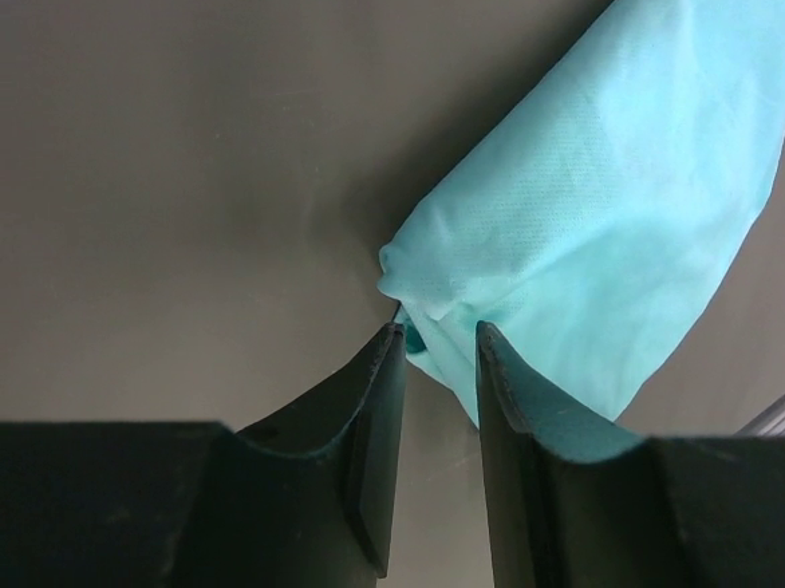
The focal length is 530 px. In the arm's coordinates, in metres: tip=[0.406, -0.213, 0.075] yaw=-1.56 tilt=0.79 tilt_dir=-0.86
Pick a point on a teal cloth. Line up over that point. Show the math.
Teal cloth: at (587, 229)
Going straight down, the gripper lands at: (387, 301)
Offset right in the image ≈ 0.066 m
Offset up in the image ≈ 0.016 m
Image right, in the arm's axes = (cos(yaw), sin(yaw)) = (cos(-1.56), sin(-1.56)) = (0.011, -1.000)
Image up, in the arm's axes = (-sin(yaw), cos(yaw)) = (1.000, 0.011)
Move = offset right · image right + offset up · image up = 0.066 · (0.011, -1.000) + 0.016 · (1.000, 0.011) = (0.017, -0.066) m
New position = tip + move = (0.406, -0.213) + (0.017, -0.066) = (0.423, -0.279) m
Length of the move = √(0.017² + (-0.066)²) = 0.068 m
Lined up to begin with (within 0.02 m)? 0.068 ≥ 0.02, so no
